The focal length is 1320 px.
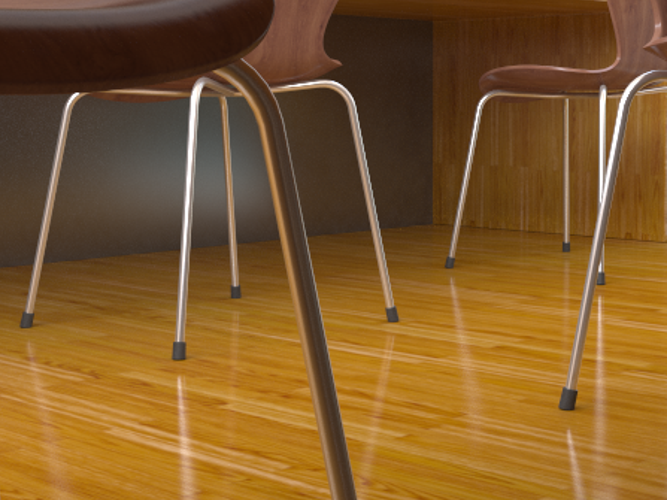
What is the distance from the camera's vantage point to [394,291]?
2.33 m

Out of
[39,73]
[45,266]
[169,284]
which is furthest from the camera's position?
[45,266]

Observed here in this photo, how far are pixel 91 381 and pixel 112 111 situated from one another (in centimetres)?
135

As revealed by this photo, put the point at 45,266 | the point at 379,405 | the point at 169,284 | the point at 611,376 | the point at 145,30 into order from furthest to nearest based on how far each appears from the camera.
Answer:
the point at 45,266 > the point at 169,284 > the point at 611,376 > the point at 379,405 > the point at 145,30

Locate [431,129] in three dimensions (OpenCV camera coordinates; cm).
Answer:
(27, -33, 361)

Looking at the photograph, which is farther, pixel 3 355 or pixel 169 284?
pixel 169 284

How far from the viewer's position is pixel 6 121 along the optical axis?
8.79 ft

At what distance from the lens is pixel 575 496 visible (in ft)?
3.68

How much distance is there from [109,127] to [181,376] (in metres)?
1.34

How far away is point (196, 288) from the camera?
238cm

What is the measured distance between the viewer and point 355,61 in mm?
3377

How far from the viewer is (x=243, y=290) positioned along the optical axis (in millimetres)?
2361

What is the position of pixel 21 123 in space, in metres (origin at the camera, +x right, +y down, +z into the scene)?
(-0.63, -0.26, 2.71)

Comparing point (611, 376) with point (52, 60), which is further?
point (611, 376)

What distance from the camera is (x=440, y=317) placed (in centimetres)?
205

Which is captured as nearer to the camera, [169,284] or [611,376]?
[611,376]

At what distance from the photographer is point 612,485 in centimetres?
115

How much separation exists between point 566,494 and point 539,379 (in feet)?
1.53

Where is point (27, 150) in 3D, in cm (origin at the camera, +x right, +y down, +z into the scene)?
(-62, -21, 272)

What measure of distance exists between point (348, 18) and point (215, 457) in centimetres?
224

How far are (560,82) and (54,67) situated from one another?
2.09 metres

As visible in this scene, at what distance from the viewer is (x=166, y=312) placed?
6.94 feet

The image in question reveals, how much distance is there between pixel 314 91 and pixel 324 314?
4.23 ft
